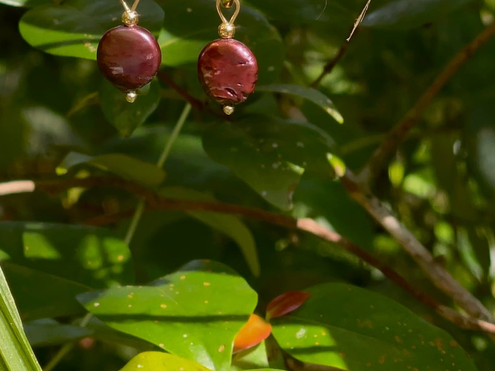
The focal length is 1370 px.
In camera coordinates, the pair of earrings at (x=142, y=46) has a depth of 25.0 cm.
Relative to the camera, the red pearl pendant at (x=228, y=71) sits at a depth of 24.9 cm.
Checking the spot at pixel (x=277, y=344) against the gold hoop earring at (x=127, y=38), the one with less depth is the gold hoop earring at (x=127, y=38).
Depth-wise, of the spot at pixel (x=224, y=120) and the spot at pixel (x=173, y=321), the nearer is the spot at pixel (x=173, y=321).
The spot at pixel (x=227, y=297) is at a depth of 28.8 cm.
